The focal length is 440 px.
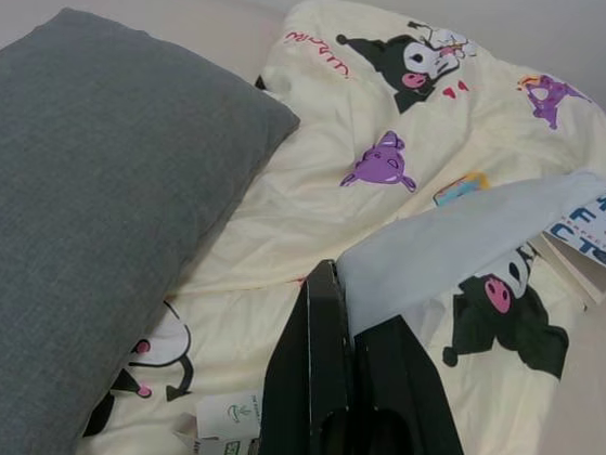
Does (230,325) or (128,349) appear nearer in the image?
(128,349)

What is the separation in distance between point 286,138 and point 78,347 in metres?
0.329

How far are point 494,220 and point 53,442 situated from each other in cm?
23.9

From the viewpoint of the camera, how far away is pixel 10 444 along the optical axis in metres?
0.213

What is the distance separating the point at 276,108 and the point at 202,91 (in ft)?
0.319

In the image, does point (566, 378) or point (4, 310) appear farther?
point (566, 378)

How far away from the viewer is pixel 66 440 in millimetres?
229

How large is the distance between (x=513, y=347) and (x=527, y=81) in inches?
18.53

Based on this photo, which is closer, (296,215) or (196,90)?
(196,90)

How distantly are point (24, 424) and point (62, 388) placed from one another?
0.070ft

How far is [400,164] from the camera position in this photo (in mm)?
514

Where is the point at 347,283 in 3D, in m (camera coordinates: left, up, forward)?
(-0.009, -0.011, 0.087)

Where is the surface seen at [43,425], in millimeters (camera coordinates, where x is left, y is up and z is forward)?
(129, -98, 219)

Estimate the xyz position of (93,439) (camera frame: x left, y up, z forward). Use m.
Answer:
(0.139, -0.141, 0.294)

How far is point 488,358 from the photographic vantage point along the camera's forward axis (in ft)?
1.369

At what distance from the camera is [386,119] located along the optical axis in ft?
1.923

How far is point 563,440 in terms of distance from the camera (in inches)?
16.75

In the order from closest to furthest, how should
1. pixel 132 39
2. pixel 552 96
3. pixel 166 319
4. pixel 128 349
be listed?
pixel 128 349 → pixel 166 319 → pixel 132 39 → pixel 552 96

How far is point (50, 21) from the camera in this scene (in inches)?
16.90

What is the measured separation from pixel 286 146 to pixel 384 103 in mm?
198

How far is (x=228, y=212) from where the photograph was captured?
1.303 ft

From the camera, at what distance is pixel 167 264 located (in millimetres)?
308

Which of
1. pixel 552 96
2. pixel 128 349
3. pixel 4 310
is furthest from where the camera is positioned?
pixel 552 96
